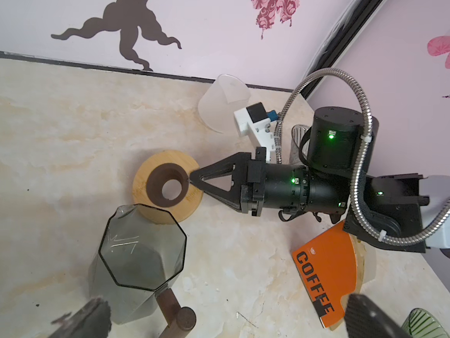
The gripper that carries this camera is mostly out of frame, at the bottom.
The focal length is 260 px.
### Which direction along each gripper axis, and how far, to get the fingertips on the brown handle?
0.040 m to the left; 0.128 m down; 0.089 m forward

